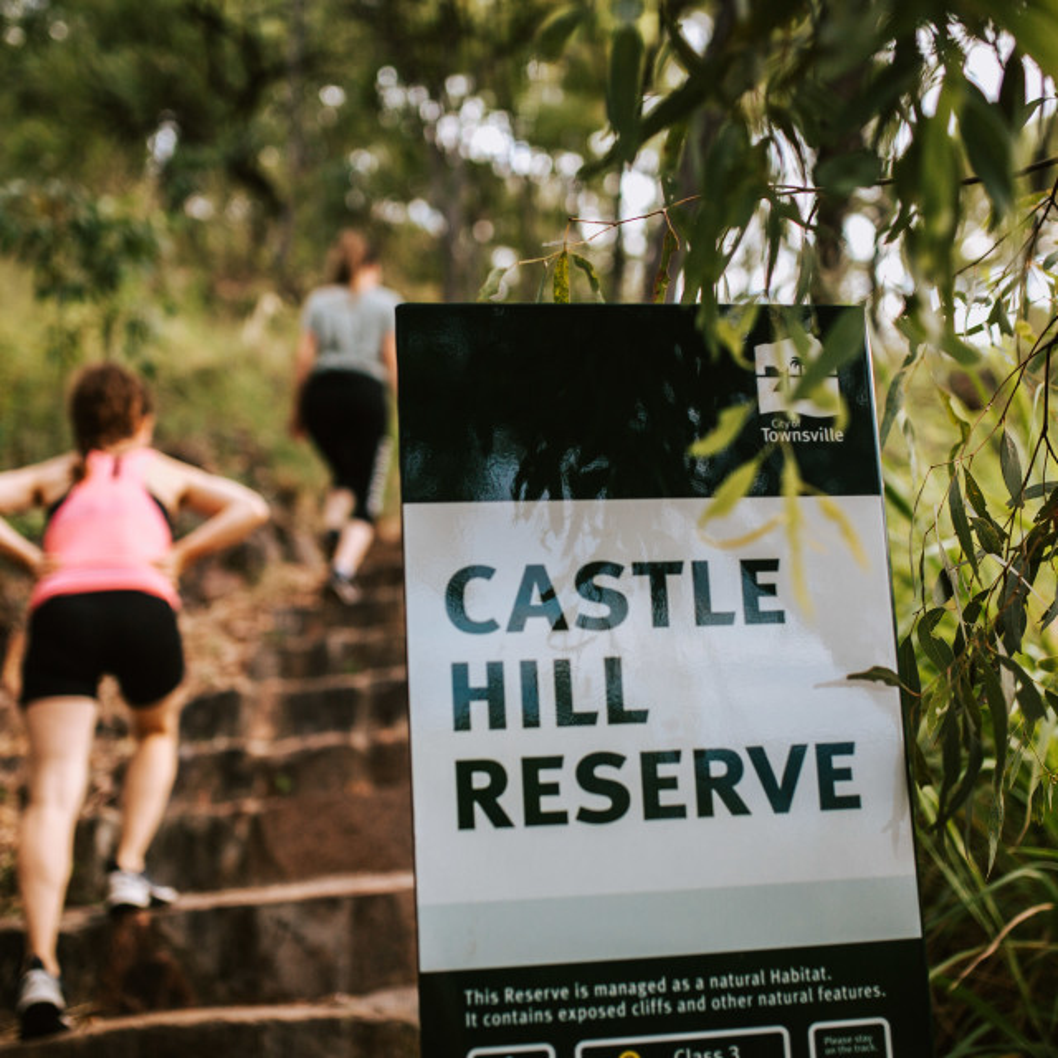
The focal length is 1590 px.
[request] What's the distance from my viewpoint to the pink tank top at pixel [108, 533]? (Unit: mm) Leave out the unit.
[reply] 3959
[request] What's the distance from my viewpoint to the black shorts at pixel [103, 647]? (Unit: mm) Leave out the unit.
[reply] 3872
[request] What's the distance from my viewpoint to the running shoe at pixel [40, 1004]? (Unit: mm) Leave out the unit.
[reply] 3545
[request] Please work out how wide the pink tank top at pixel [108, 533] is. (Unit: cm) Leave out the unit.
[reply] 37.1
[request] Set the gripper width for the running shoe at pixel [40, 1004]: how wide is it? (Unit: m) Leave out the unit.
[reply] 0.111
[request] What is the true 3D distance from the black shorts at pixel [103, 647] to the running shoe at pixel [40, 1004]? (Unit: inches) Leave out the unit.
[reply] 33.0
